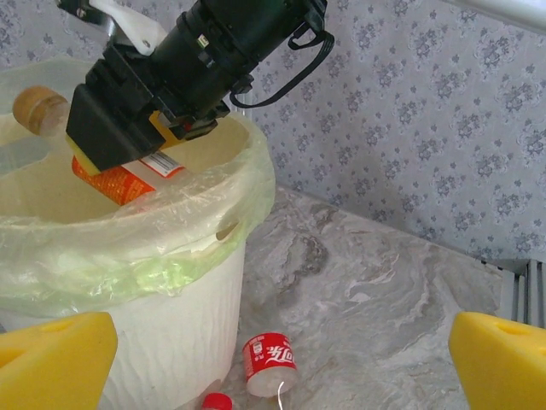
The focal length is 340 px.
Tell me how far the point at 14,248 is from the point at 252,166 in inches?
6.21

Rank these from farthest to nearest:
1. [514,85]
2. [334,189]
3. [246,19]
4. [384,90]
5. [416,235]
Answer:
[334,189]
[416,235]
[384,90]
[514,85]
[246,19]

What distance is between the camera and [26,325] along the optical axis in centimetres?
24.0

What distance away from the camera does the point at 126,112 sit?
0.219 m

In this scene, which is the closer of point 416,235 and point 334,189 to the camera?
point 416,235

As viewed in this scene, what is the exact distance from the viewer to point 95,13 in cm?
23.0

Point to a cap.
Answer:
[217,400]

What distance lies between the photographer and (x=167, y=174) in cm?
26.3

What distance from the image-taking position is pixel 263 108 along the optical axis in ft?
2.856

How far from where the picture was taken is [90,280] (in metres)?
0.199

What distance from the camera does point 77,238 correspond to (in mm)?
186

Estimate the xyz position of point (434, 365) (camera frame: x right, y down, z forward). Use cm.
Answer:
(21.6, 21.9, 45.5)

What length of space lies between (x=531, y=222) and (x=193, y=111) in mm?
685

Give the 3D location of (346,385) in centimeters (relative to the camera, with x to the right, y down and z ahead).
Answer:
(8.9, 22.9, 42.3)

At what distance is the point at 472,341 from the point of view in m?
0.083

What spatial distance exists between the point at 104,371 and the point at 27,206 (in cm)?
35.1

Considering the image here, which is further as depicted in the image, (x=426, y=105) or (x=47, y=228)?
(x=426, y=105)

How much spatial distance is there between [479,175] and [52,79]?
71.2 cm
